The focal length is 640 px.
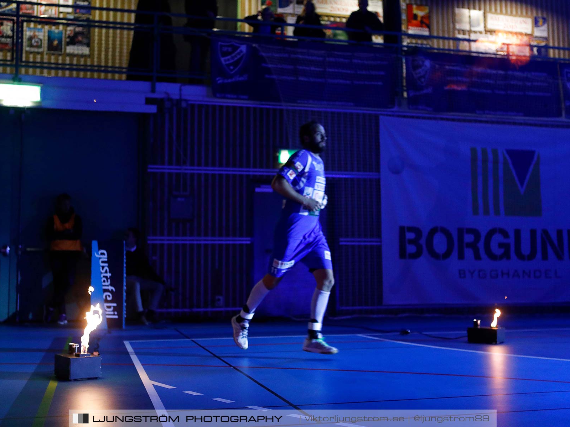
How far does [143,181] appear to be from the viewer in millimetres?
11358

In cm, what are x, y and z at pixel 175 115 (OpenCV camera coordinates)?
(-196, -176, 1149)

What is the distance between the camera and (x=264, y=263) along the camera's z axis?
38.5 feet

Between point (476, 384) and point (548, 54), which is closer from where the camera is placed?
point (476, 384)

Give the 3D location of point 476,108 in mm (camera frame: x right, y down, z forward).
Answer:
(3748, -2050, 12569)

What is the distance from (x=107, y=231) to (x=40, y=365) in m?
5.90

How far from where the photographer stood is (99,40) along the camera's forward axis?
43.1ft

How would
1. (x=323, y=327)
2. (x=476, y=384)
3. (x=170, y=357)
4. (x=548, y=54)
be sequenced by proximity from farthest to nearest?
1. (x=548, y=54)
2. (x=323, y=327)
3. (x=170, y=357)
4. (x=476, y=384)

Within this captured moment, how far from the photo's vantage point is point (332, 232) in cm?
1213

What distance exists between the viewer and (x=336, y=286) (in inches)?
471

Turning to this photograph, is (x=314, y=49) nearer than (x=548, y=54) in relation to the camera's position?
Yes

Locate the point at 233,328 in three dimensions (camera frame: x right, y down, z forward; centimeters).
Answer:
(-49, 110, 611)

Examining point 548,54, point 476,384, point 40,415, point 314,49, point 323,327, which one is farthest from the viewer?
point 548,54

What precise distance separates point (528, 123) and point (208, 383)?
10656mm

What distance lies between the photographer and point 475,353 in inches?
241

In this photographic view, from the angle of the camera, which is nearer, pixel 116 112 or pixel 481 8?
pixel 116 112

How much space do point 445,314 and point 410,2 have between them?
7.60 meters

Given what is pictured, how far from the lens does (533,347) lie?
6702 millimetres

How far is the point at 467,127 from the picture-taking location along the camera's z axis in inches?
495

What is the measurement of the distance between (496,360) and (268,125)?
7349mm

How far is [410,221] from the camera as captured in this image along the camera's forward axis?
12.1 m

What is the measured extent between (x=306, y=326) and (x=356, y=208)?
2.98 meters

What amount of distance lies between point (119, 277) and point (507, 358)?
19.0 ft
